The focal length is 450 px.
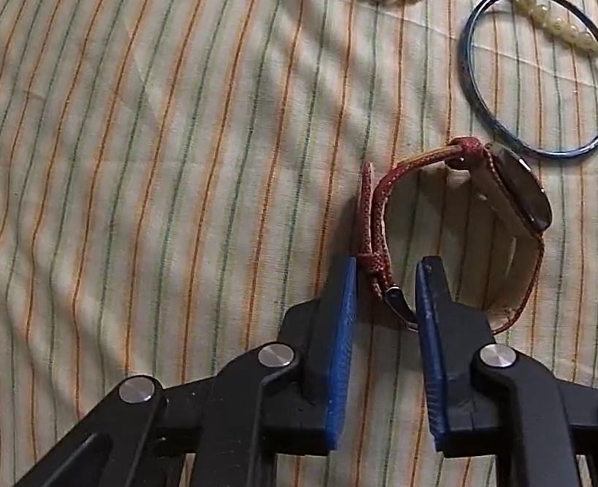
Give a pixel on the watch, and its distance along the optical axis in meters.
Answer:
(455, 235), 0.138 meters

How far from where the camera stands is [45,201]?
132mm

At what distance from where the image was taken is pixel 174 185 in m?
0.134

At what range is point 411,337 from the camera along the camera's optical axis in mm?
136

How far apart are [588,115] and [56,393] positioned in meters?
0.215

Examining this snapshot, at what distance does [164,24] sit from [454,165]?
0.348 feet

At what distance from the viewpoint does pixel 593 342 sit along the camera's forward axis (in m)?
0.137

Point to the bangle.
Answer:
(539, 73)

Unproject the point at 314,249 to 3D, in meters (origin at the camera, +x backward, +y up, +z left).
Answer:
(-0.135, -0.002, -0.004)

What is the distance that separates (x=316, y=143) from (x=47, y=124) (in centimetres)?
9.2

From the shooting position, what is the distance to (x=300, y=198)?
5.36 inches

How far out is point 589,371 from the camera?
136mm

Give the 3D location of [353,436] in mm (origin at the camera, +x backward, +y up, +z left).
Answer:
(-132, -61, -14)

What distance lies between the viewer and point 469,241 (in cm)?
13.8

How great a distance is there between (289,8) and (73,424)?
0.158 m

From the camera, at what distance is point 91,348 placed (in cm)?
13.1

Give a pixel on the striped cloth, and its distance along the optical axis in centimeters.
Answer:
(87, 58), 13.4 centimeters
